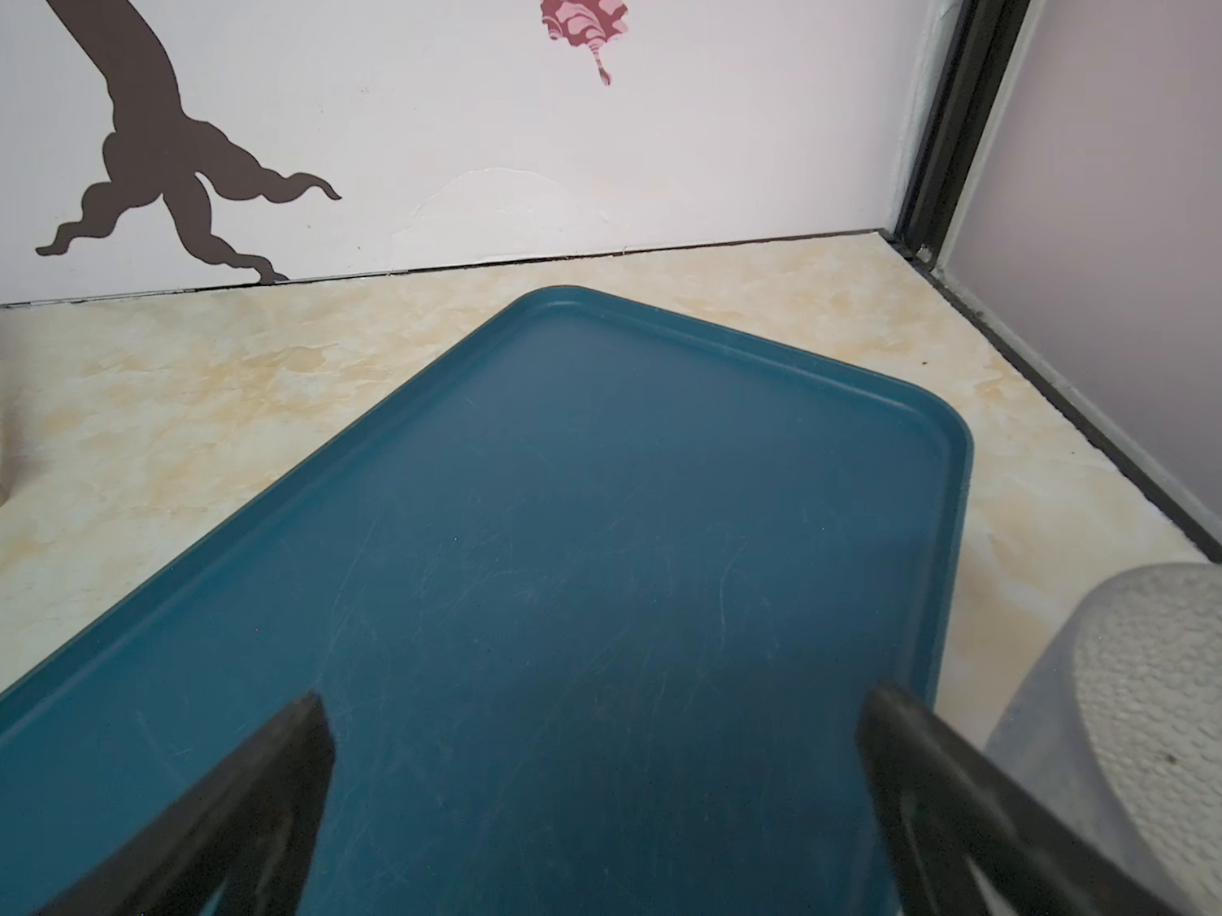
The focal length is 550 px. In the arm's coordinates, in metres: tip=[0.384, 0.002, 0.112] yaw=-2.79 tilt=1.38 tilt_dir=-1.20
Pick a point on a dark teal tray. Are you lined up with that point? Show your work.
Dark teal tray: pixel (597, 572)
Where the gripper would land if lowered straight down: (611, 884)
Error right in the picture ≈ -0.003 m
Error up in the picture ≈ 0.094 m
Picture right, in the arm's axes = (cos(yaw), sin(yaw)) = (cos(-2.79), sin(-2.79)) = (-0.939, -0.344)
Picture up, in the arm's axes = (-sin(yaw), cos(yaw)) = (0.344, -0.939)
Move = error right * picture right + error up * picture up = -0.003 * (-0.939, -0.344) + 0.094 * (0.344, -0.939) = (0.035, -0.087) m
New position = tip + move = (0.384, 0.002) + (0.035, -0.087) = (0.419, -0.085) m
Length of the move = sqrt(0.035^2 + (-0.087)^2) = 0.094 m
Lined up (within 0.02 m)? 0.094 >= 0.02, so no
